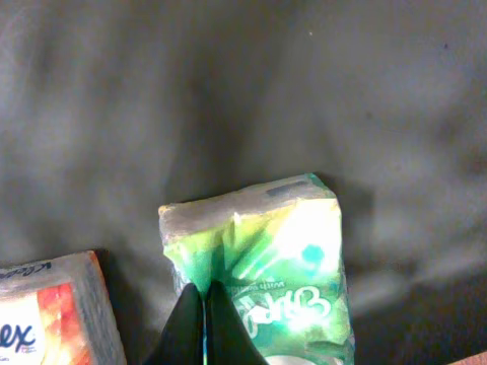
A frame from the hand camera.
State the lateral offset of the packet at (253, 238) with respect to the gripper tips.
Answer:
right 1.4 centimeters
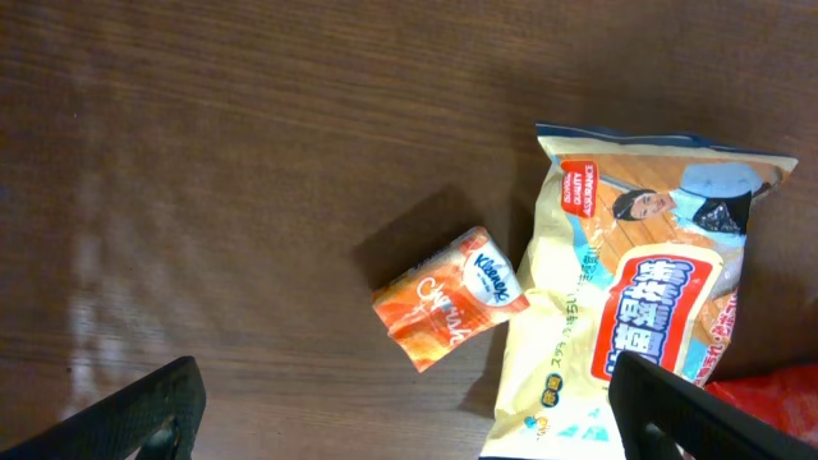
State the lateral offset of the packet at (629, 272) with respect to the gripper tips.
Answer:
right 11.8 centimeters
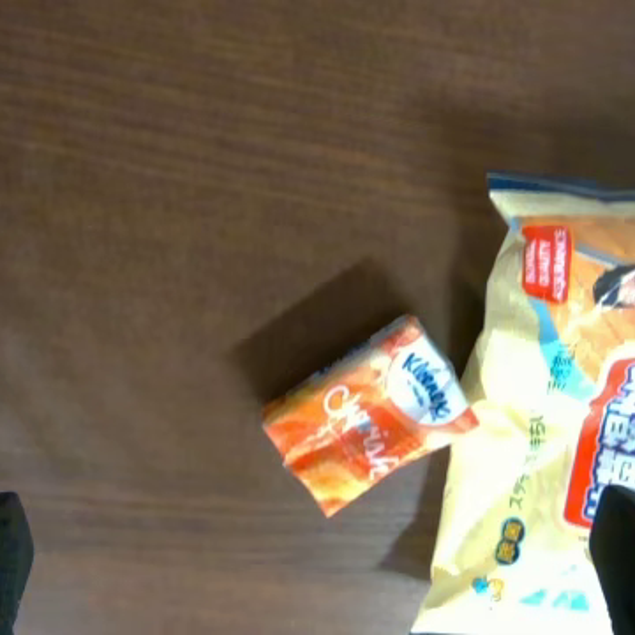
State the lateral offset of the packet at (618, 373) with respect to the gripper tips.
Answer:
right 11.9 centimeters
